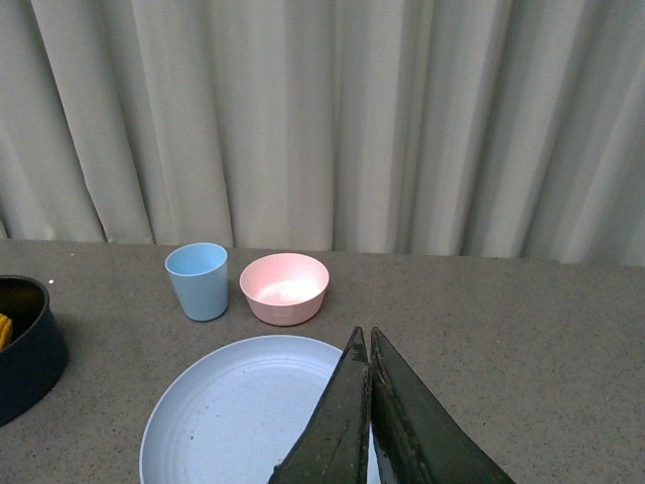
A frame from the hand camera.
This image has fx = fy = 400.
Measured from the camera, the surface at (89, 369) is 18 inches away.
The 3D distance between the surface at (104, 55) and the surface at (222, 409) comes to 20 inches.
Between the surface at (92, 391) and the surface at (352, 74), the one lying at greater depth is the surface at (352, 74).
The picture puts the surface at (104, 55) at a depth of 22 inches.
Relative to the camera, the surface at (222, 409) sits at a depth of 16 inches.
